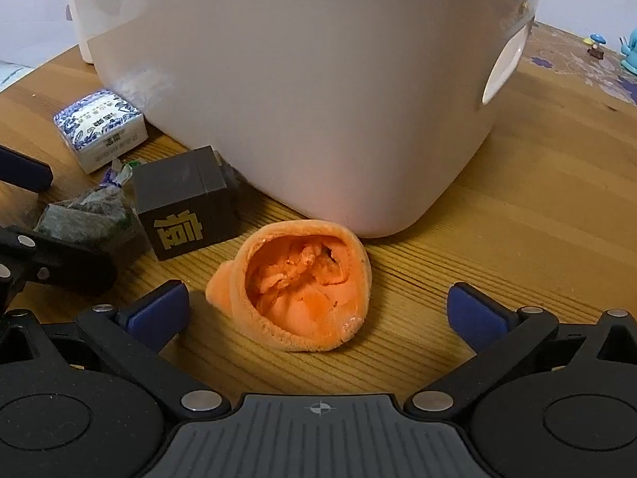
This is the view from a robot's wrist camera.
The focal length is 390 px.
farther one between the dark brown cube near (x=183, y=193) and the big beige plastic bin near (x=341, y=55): The dark brown cube.
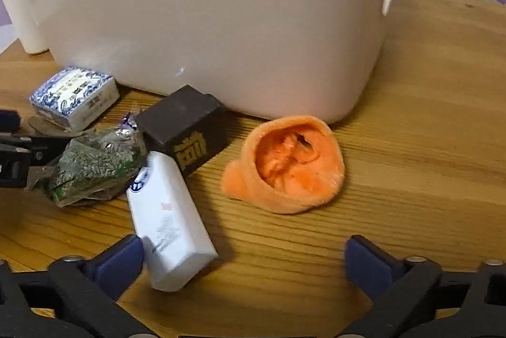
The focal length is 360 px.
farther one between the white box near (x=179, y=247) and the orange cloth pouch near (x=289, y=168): The orange cloth pouch.
